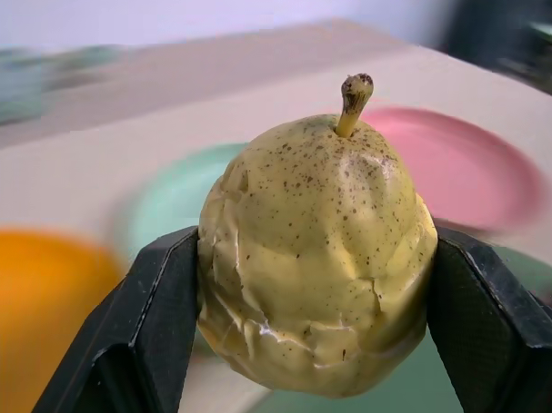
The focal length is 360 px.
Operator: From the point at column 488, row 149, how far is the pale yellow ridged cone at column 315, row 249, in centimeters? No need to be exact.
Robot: 38 centimeters
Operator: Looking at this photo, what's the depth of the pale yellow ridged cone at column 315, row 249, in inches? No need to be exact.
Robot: 3 inches
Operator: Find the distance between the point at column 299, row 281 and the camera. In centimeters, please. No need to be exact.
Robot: 7 centimeters
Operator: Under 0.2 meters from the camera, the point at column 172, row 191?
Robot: No
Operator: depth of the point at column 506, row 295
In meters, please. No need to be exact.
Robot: 0.06 meters
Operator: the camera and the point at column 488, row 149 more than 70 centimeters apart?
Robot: No
